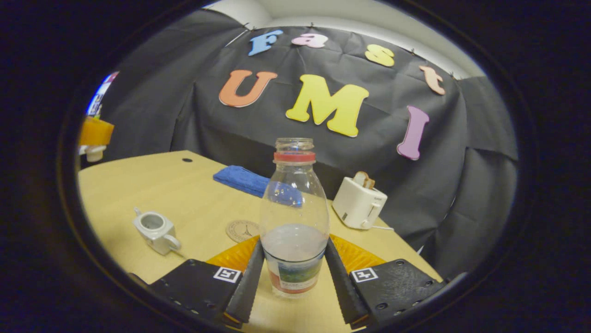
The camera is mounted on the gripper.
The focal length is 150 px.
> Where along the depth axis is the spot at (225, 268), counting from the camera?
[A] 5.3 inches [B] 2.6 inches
B
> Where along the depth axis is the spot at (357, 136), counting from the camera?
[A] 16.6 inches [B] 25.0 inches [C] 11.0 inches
B
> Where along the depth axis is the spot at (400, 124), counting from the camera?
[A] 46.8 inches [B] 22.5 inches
B
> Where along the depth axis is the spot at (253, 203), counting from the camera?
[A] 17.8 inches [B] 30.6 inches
A
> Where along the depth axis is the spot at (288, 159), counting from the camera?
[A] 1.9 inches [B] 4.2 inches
B
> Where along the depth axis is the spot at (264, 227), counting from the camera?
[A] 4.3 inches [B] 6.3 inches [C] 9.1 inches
A
